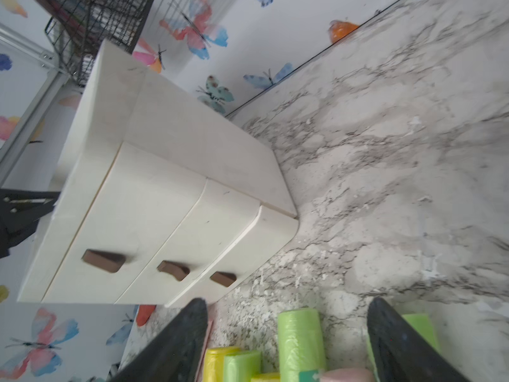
Prompt: Compute the lateral displacement of the handle at (105, 260) from the center of the fingertips. (Unit: millimetres)
Response: left 190

Prompt: 79 mm forward along the gripper axis — would that still leave it short of the handle at (105, 260)?
Response: yes

